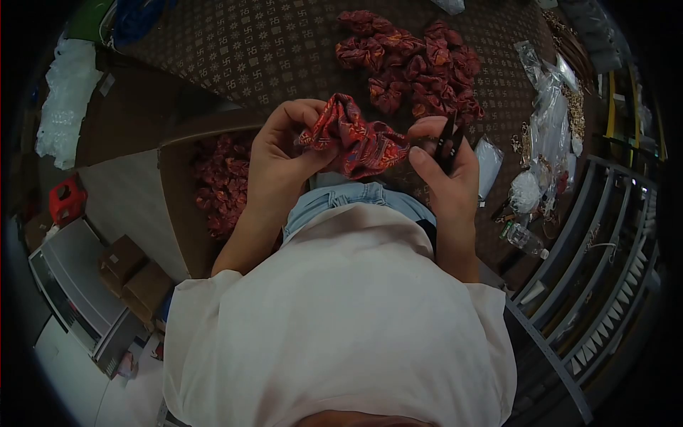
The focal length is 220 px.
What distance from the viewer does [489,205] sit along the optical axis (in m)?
0.546

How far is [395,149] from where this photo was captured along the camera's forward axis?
17.8cm

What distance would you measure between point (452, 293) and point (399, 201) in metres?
0.230

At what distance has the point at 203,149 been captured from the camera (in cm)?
89.7

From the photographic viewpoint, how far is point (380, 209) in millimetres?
301

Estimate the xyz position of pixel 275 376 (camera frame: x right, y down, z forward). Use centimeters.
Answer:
(-4.9, 12.0, 12.4)

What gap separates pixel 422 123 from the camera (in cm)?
17.9

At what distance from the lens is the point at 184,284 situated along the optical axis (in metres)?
0.233

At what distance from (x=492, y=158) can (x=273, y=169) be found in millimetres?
567

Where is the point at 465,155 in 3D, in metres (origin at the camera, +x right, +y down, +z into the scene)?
(0.118, -0.056, 0.177)

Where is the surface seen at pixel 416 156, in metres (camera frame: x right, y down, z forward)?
(0.067, -0.051, 0.179)

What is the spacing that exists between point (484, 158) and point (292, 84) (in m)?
0.508

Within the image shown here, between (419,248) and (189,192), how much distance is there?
40.85 inches

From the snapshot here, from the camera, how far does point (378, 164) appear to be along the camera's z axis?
0.595ft

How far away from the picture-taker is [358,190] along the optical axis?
1.281 feet

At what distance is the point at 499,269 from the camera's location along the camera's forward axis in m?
0.664

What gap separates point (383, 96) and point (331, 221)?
0.315 metres
